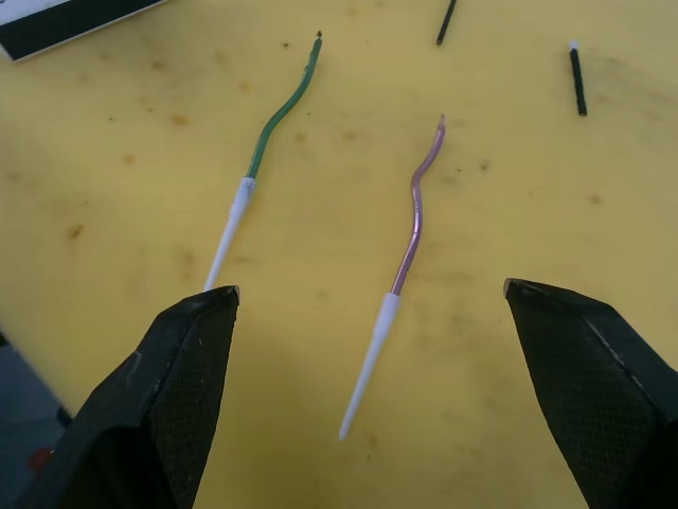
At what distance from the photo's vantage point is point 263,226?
0.138 meters

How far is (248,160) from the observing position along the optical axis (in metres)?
0.151

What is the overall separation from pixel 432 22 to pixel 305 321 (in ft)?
0.566

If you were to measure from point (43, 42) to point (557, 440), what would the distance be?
22.5 centimetres

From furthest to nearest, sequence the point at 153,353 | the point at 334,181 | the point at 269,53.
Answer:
the point at 269,53
the point at 334,181
the point at 153,353

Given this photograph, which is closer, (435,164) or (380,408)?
(380,408)

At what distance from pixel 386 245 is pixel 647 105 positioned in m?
0.168

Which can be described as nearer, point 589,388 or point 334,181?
point 589,388

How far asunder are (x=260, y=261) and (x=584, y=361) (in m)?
0.092

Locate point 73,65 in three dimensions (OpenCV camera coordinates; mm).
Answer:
(-109, -76, 168)

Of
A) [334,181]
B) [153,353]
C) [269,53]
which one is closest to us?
[153,353]

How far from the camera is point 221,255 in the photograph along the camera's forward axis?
5.12 inches

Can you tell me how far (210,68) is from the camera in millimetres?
173

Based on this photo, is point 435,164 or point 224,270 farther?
point 435,164

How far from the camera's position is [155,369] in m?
0.065

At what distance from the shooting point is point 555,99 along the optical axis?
198 mm

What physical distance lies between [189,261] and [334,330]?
0.050 m

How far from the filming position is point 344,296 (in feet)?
0.423

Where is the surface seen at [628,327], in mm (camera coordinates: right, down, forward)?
(50, 13, 70)

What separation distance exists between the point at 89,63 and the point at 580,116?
220mm

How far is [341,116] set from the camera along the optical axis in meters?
0.168

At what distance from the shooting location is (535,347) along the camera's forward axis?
9.1 centimetres

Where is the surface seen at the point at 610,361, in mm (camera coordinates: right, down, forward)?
(44, 18, 66)
